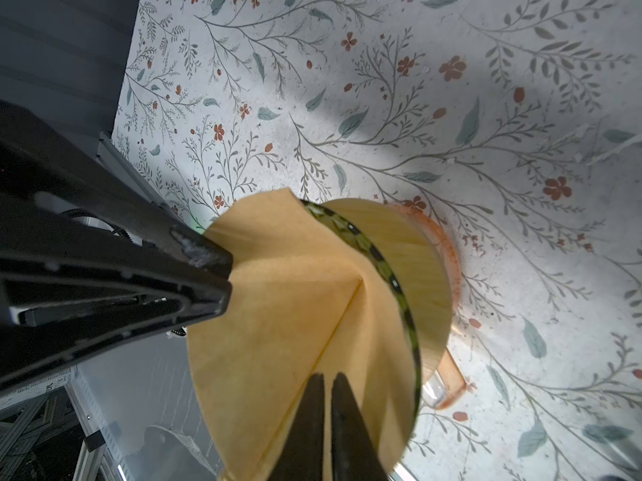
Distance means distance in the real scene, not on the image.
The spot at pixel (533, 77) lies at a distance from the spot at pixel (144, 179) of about 478 mm.
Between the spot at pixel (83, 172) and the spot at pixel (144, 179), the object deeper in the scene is the spot at pixel (144, 179).
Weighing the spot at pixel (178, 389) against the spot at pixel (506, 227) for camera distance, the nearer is the spot at pixel (506, 227).
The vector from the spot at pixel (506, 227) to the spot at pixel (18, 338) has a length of 243 mm.
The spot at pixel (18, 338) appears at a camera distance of 84 mm.
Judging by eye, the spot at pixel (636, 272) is 152 mm from the camera.
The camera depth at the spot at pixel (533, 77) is 169 mm.
